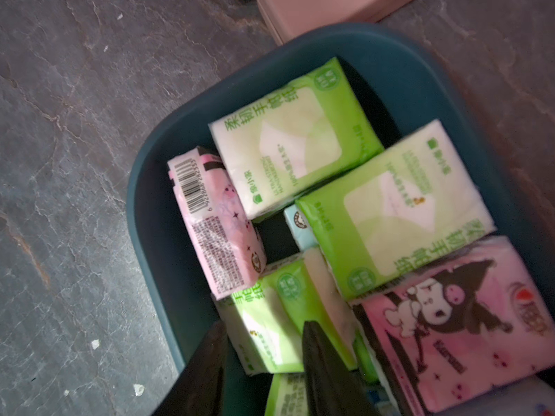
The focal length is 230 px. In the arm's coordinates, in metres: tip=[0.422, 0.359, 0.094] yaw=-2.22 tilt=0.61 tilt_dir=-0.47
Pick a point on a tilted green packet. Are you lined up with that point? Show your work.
Tilted green packet: pixel (263, 324)
Spot straight below the gripper: (268, 315)
Gap right in the image: about -0.003 m
Gap up in the image: about -0.006 m
Image right, in the arm's axes = (cos(yaw), sin(yaw)) = (cos(-2.22), sin(-2.22)) = (-0.605, -0.797)
Image up, in the arm's axes = (-sin(yaw), cos(yaw)) = (0.797, -0.605)
Move = gap right * image right + gap up * image up = -0.003 * (-0.605, -0.797) + (-0.006) * (0.797, -0.605) = (-0.003, 0.006) m
Goal = tip + move = (0.422, 0.359) + (-0.003, 0.006) = (0.419, 0.365) m
Length of the move = sqrt((-0.003)^2 + 0.006^2) = 0.007 m
Lined up (within 0.02 m)? 0.007 < 0.02, so yes
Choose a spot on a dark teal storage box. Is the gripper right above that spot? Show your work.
Dark teal storage box: pixel (149, 162)
Spot straight below the gripper: (268, 315)
Gap right in the image: about -0.060 m
Gap up in the image: about 0.072 m
Image right, in the arm's axes = (cos(yaw), sin(yaw)) = (cos(-2.22), sin(-2.22)) = (-0.605, -0.797)
Image up, in the arm's axes = (-sin(yaw), cos(yaw)) = (0.797, -0.605)
Move = gap right * image right + gap up * image up = -0.060 * (-0.605, -0.797) + 0.072 * (0.797, -0.605) = (0.094, 0.004) m
Goal = tip + move = (0.422, 0.359) + (0.094, 0.004) = (0.516, 0.363) m
Length of the move = sqrt(0.094^2 + 0.004^2) = 0.094 m
Lined up (within 0.02 m)? 0.094 >= 0.02, so no
